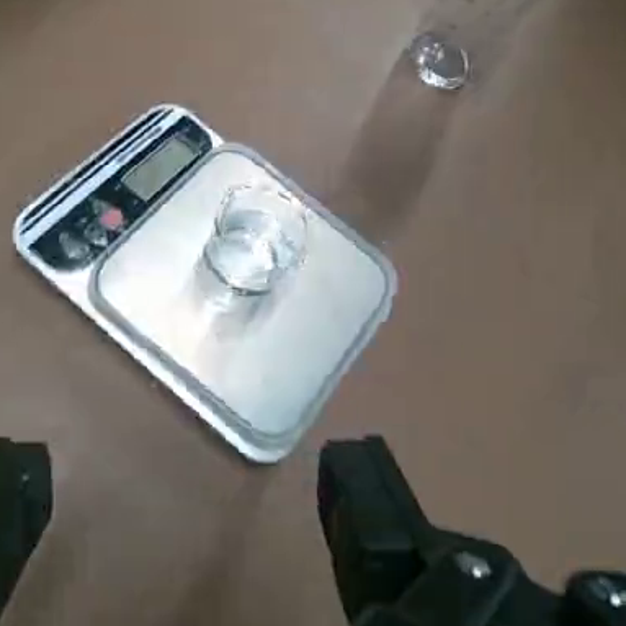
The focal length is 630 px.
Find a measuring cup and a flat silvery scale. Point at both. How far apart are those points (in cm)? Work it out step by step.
Measuring cup: pixel (255, 237), depth ≈ 38.5 cm
Flat silvery scale: pixel (311, 340), depth ≈ 36.8 cm
Difference in the image plane ≈ 6.8 cm
Depth difference = 38.5 - 36.8 = 1.7 cm
Total distance = √(difference in the image plane² + depth difference²) = √(6.8² + 1.7²) = 7.0 cm
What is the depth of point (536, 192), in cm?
51.0
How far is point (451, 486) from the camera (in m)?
0.387
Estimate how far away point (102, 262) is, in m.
0.360
